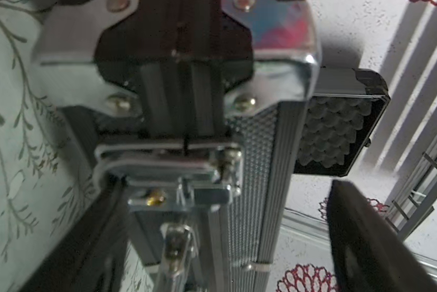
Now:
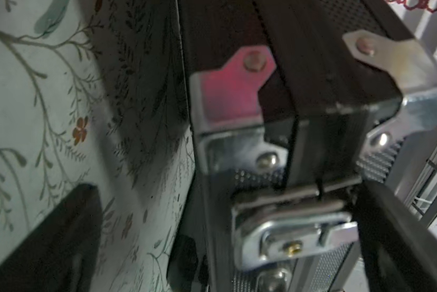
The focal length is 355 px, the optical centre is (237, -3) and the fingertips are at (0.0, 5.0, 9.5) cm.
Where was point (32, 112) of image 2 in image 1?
[10, 74]
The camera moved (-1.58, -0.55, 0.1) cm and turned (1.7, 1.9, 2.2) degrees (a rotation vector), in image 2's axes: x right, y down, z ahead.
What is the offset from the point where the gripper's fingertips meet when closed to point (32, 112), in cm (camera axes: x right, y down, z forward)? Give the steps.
Same point in image 1: (10, 74)
Lens distortion: small
With the camera's turn undone = (10, 74) rotated by (-1.7, -1.9, -2.2) degrees = (-5, 96)
Shift in x = -5 - 32 = -37 px
Pixels from centre = -5 - 237 = -242 px
Depth = (focal length * move right - pixels from centre * move ahead) / shift = (355 * (-1.58) - (-242) * 0.1) / (-37) = (-560.9 - (-24.2)) / (-37) = -536.7 / (-37) = 14.5 cm
Right of the camera: about -8.3 cm
Down from the camera: about 4.4 cm
From the fingertips = (right, down, depth) - fingertips = (-8.3, 4.4, 14.5) - (0.0, 5.0, 9.5) = (-8.3, -0.6, 5.0) cm
Between the fingers? no
